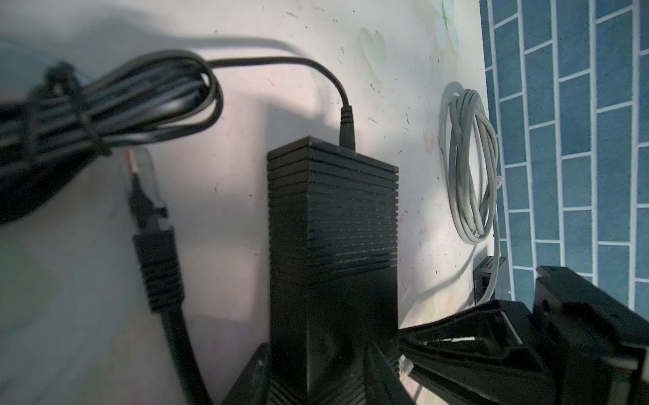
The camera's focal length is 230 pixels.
side shift to align with the switch:
Right by 236 mm
TCP to the switch along tool axis:
186 mm
